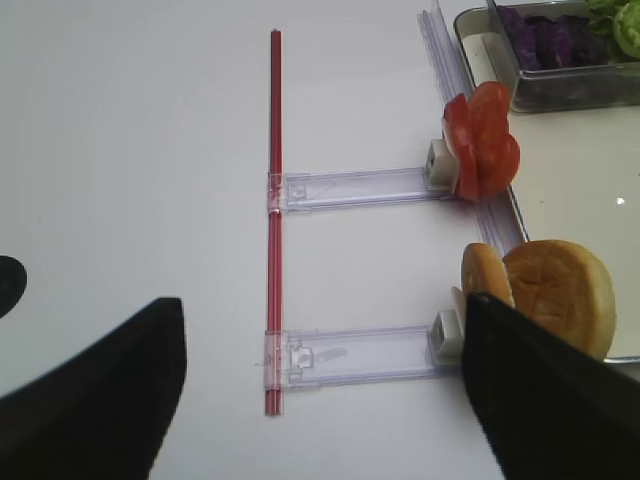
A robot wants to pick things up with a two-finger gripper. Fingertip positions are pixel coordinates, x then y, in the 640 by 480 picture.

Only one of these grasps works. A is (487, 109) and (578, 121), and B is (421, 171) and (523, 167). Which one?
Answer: B

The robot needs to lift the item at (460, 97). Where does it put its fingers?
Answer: [[411, 150], [522, 144]]

